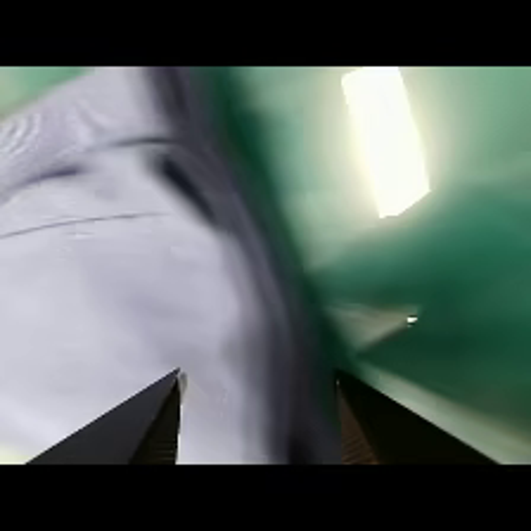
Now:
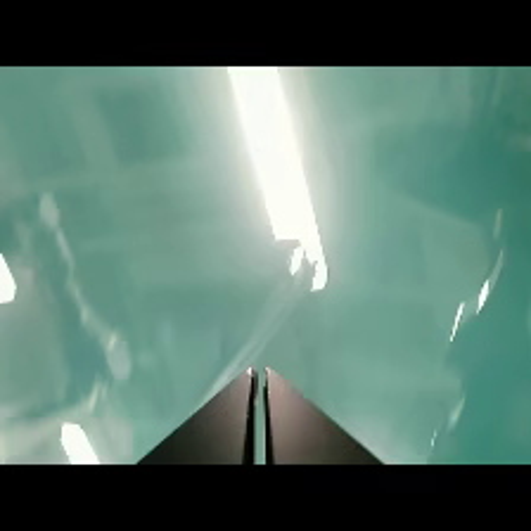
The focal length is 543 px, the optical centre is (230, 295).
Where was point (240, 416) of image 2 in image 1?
on the gripper
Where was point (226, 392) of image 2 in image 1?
on the gripper
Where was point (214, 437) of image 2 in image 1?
on the gripper
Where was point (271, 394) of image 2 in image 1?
on the gripper
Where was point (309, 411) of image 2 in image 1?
on the gripper
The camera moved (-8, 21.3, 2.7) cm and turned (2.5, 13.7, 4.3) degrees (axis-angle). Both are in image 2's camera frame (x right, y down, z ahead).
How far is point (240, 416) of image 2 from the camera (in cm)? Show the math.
Same point in image 1: it moves with the camera, so can't triangulate
Depth by eye ≈ 13.1 cm
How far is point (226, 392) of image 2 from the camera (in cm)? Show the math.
Same point in image 1: it moves with the camera, so can't triangulate
Depth by eye ≈ 14.6 cm
